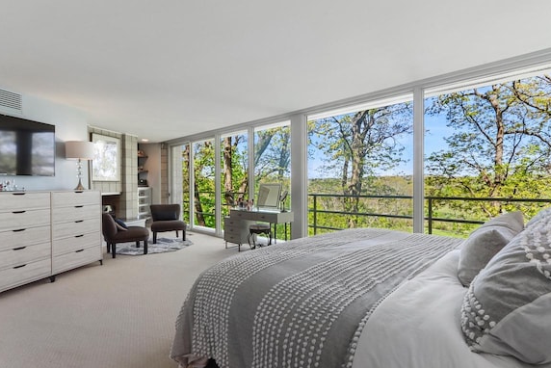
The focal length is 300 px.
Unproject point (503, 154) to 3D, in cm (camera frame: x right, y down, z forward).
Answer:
(356, -46, 472)

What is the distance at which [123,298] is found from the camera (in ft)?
9.22

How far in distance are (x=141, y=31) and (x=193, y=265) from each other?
2.89m

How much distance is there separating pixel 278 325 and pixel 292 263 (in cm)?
45

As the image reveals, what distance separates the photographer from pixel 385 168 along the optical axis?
222 inches

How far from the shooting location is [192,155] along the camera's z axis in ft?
23.2

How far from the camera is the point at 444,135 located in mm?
5115

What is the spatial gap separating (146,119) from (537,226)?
5453mm

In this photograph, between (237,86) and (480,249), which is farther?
(237,86)

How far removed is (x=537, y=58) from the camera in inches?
109

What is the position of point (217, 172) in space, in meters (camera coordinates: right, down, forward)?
(-1.25, -0.23, 6.25)

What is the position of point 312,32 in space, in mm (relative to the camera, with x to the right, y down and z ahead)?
(283, -1172, 2313)

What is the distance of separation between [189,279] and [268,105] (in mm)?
2664

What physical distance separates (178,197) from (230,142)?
6.74ft

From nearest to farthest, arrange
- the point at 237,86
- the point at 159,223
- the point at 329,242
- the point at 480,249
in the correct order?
the point at 480,249, the point at 329,242, the point at 237,86, the point at 159,223

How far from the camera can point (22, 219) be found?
302 centimetres

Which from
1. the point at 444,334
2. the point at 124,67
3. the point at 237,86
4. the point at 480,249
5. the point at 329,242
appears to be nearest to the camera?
the point at 444,334

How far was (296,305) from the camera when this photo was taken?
1081 millimetres

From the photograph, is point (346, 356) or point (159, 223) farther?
point (159, 223)

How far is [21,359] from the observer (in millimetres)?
1802

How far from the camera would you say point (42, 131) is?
3.72 m

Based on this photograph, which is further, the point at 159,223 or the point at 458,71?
the point at 159,223

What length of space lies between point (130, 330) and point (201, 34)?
2326 mm
